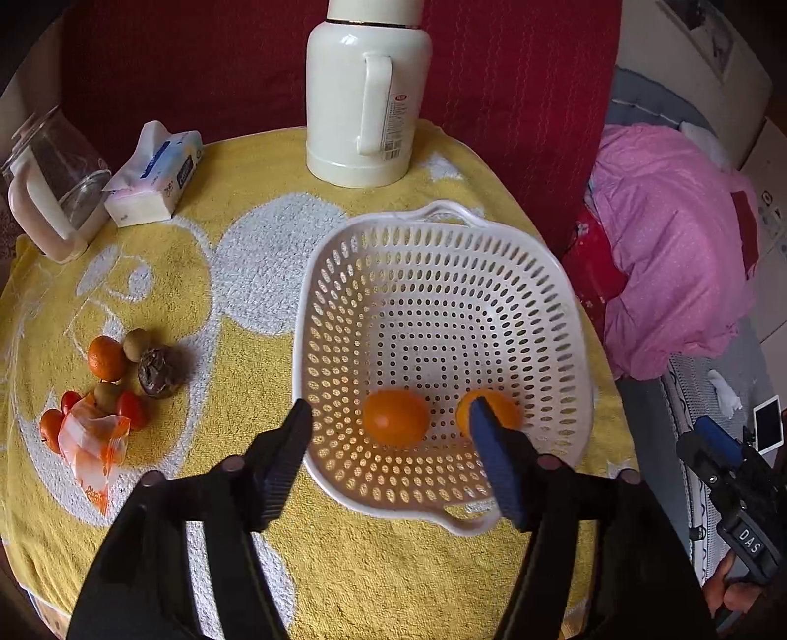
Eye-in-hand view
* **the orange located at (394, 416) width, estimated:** 4.1 cm
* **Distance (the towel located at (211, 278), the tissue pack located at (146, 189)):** 14.4 cm
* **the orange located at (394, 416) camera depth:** 17.0 cm
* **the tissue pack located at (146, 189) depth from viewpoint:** 21.5 cm
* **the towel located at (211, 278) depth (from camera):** 22.7 cm
